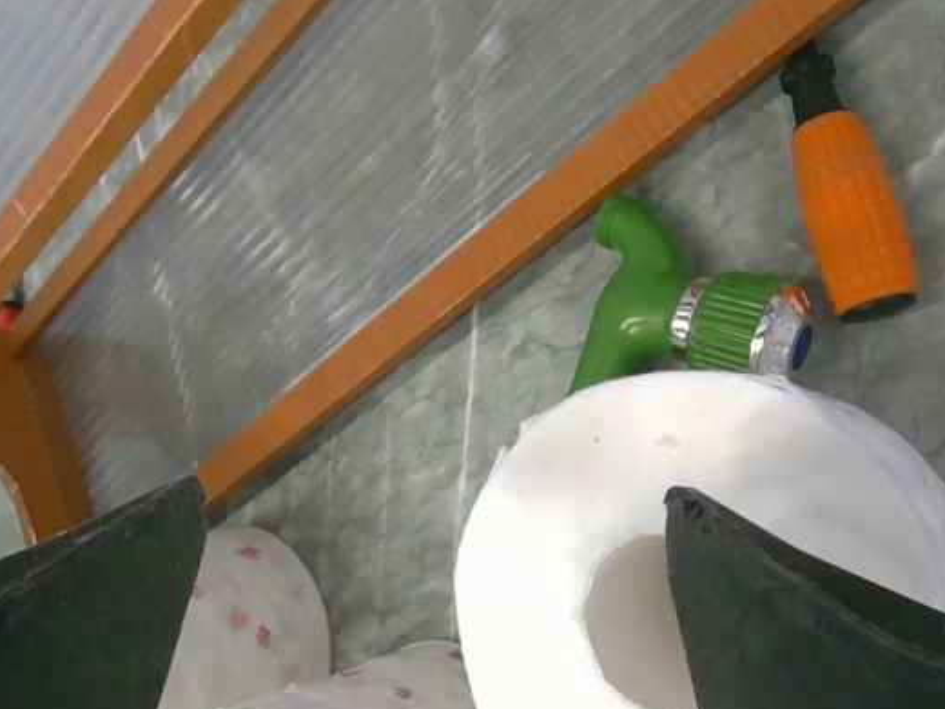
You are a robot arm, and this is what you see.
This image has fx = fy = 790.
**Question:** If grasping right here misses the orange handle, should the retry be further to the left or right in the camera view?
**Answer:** right

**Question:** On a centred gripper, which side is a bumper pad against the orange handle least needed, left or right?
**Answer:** left

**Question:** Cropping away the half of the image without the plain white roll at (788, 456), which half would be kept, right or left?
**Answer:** right

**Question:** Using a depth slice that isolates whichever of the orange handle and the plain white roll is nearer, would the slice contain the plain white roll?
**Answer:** yes

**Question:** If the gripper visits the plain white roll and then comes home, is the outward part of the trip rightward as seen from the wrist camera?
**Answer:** yes

